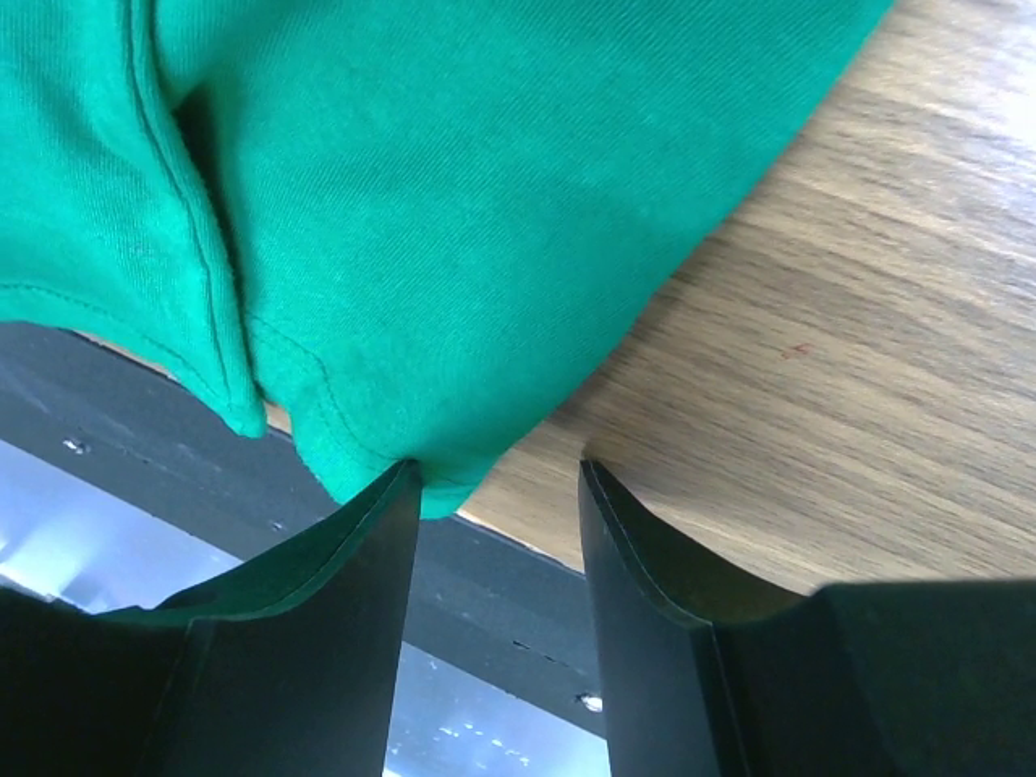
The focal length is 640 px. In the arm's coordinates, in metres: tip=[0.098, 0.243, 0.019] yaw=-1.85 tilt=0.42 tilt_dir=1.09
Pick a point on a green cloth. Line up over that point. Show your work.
Green cloth: at (386, 217)
Going straight down, the gripper lands at: (501, 467)
Error right in the picture ≈ -0.020 m
Error up in the picture ≈ 0.061 m
Picture right, in the arm's axes = (cos(yaw), sin(yaw)) = (cos(-1.85), sin(-1.85)) = (-0.276, -0.961)
Picture up, in the arm's axes = (-sin(yaw), cos(yaw)) = (0.961, -0.276)
Move = error right × picture right + error up × picture up = -0.020 × (-0.276, -0.961) + 0.061 × (0.961, -0.276) = (0.064, 0.002) m
New position = tip + move = (0.098, 0.243) + (0.064, 0.002) = (0.162, 0.245) m
Length of the move = √(0.064² + 0.002²) = 0.064 m
Lined up before moving (within 0.02 m)? 0.064 ≥ 0.02, so no
